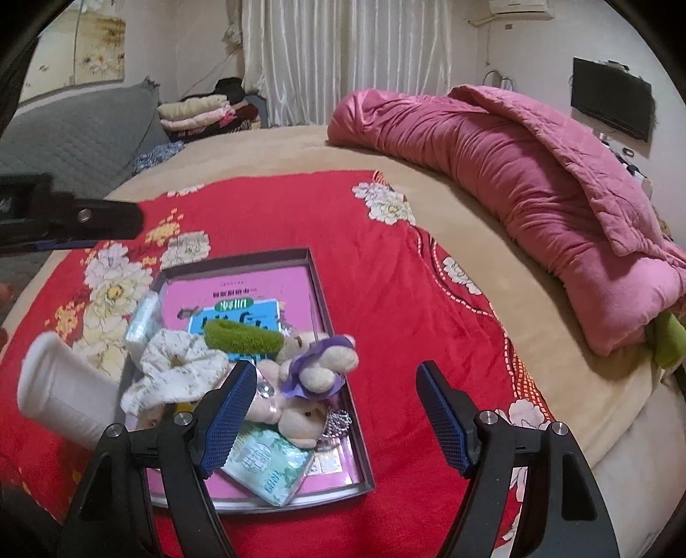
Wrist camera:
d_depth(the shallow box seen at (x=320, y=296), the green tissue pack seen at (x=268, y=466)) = 14.7 cm
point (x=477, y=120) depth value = 51.7 cm
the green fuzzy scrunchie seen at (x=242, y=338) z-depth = 21.5 cm
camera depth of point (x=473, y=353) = 26.5 cm
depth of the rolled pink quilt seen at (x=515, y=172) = 40.4 cm
